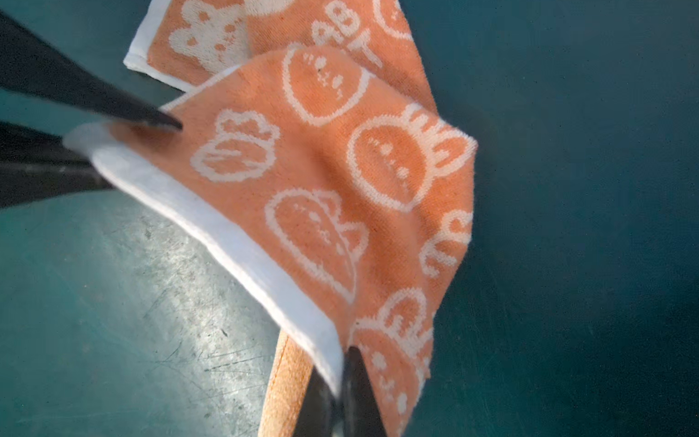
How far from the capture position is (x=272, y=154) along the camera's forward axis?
133 millimetres

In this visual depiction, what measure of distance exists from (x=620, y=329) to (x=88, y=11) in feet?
1.27

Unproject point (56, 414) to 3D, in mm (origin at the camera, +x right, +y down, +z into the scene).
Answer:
(-187, 116, 186)

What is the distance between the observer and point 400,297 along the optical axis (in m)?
0.15

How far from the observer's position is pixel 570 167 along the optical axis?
19.3cm

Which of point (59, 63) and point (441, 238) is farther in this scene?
point (441, 238)

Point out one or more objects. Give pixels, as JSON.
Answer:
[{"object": "orange towel", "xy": [310, 156]}]

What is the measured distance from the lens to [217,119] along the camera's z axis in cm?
12.6

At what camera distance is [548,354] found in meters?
0.19

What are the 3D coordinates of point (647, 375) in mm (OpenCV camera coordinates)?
(163, 81, 190)

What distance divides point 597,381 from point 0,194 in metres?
0.27

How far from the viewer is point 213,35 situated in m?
0.18

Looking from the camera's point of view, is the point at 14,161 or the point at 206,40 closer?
the point at 14,161

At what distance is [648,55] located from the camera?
195 millimetres

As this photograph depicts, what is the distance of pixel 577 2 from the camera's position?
0.20 meters

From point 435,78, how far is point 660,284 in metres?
0.17
